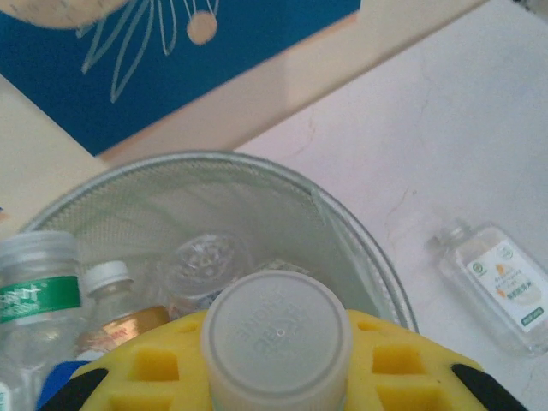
The range from the camera to pixel x=504, y=117 is 52 cm.
The Euclidean distance from pixel x=221, y=76 to pixel x=179, y=357 measures 42 cm.
Checking pixel x=468, y=180 against pixel x=272, y=186, the farther from the camera turns out to be pixel x=468, y=180.
Between pixel x=179, y=357 and pixel x=520, y=124, the one closer to the camera is pixel x=179, y=357.
Measured in 3D, the distance from pixel x=468, y=180 to pixel x=504, y=117 is 13 cm.
In camera coordinates, pixel x=240, y=330 has a depth of 7 cm.
The z-distance from the camera to pixel x=221, y=76 is 44 cm.
